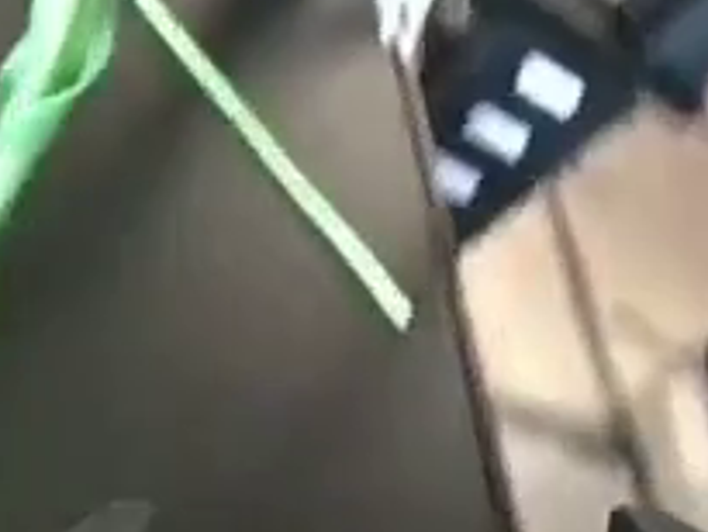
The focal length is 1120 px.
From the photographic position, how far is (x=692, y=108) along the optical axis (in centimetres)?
72.8

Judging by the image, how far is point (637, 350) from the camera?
2.519 metres

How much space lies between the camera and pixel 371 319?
38.1 centimetres

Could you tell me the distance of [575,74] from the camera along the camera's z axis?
2.221ft

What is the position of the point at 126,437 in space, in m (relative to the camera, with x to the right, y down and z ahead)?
(-0.058, 0.043, 0.279)

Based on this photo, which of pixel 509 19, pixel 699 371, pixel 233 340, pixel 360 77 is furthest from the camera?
pixel 699 371

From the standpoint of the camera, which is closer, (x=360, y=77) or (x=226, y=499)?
(x=226, y=499)

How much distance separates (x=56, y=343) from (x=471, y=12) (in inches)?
16.22

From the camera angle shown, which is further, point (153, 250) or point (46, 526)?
point (153, 250)

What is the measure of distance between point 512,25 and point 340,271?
30.8 centimetres

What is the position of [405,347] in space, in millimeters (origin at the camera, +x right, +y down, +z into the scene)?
(17, 28, 384)

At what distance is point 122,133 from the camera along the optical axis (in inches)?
13.75

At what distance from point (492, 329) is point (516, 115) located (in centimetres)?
149.5

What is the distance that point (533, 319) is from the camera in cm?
229.0

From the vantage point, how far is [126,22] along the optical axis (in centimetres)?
38.6

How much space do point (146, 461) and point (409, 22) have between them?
0.980ft

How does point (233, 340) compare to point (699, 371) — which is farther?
point (699, 371)

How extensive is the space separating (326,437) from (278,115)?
5.39 inches

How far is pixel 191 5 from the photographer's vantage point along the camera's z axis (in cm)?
42.0

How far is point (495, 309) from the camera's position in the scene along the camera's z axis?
2.214 m

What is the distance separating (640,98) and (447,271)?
1.051 ft

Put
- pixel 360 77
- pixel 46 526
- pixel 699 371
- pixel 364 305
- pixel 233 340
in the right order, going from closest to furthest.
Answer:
pixel 46 526 < pixel 233 340 < pixel 364 305 < pixel 360 77 < pixel 699 371

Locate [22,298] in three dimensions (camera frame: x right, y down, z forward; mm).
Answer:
(-85, 9, 283)
